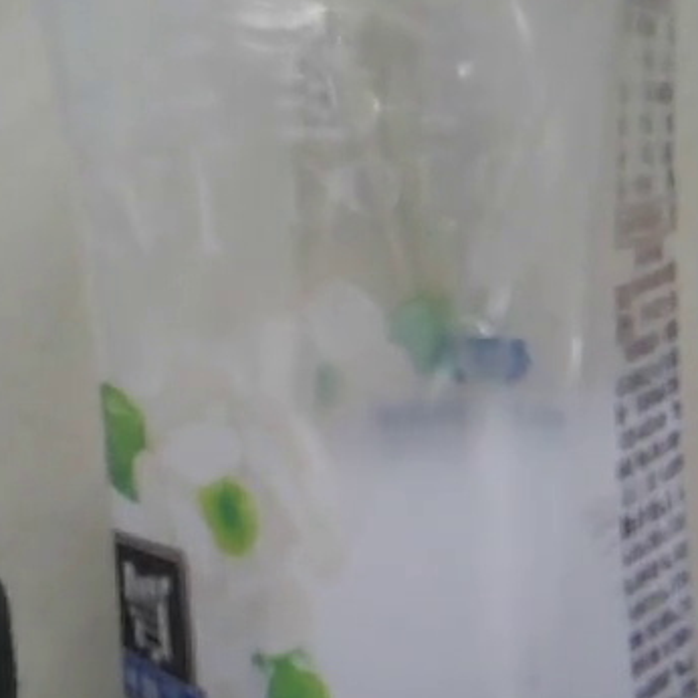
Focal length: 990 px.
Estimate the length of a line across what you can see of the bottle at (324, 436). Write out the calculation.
Actual size ≈ 5.6 cm
Opposite edges: (108, 444), (679, 424)
Apparent size = √((679 - 108)² + (444 - 424)²) = 571 px
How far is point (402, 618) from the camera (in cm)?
8.4
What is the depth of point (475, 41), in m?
0.078
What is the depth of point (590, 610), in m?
0.089
